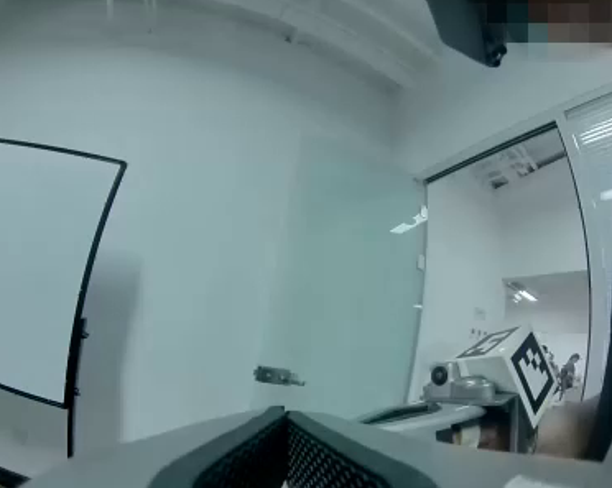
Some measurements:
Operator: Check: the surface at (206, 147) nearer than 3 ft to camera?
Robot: No.
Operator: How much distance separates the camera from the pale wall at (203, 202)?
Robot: 4.3 ft from the camera.
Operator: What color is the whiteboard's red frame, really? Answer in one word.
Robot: Black
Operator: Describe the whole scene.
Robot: The view looks across a pale room from above a gripper, whose dark textured jaws show at the bottom. A black-framed whiteboard is on the left, and a greenish glass panel stands near the middle. On the right, a white cube with black square markers sits in front of an opening to another bright area.
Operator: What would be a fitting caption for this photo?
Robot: A gripper's dark textured jaws point into a pale room with a whiteboard, a glass panel and a marker-covered cube.
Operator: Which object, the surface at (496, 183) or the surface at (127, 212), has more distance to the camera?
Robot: The surface at (496, 183) is the more distant one.
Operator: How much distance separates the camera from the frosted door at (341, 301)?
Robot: Maybe 4.4 ft.
